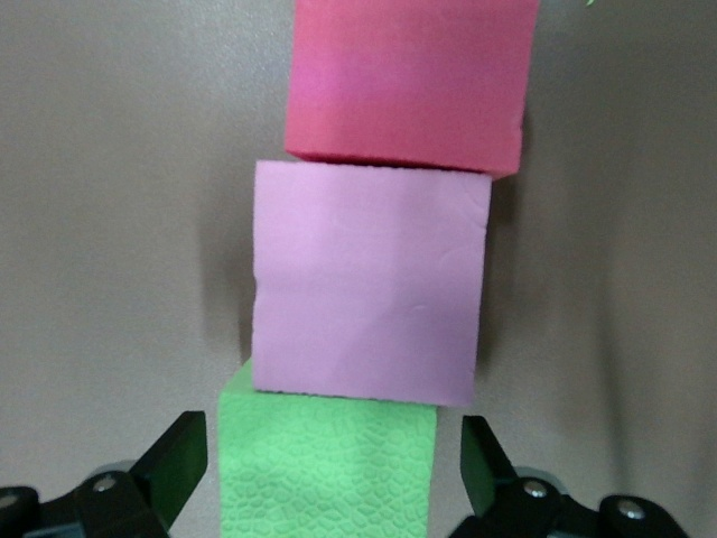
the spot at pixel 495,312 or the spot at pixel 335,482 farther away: spot at pixel 495,312
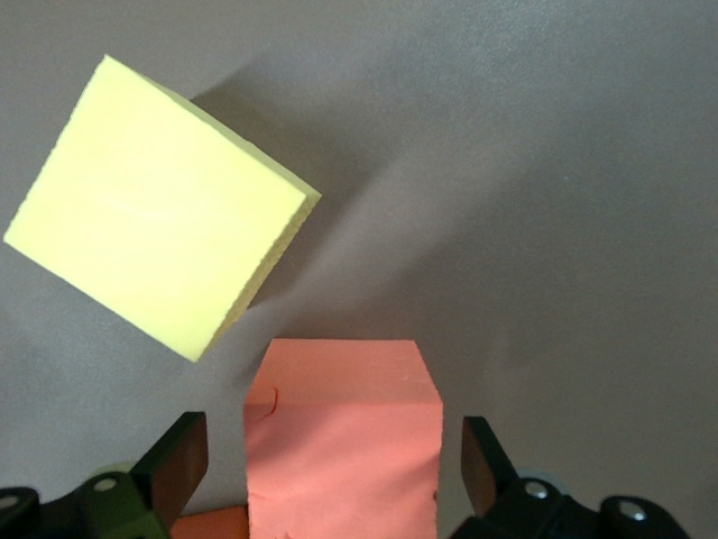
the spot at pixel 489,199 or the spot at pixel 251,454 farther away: spot at pixel 489,199
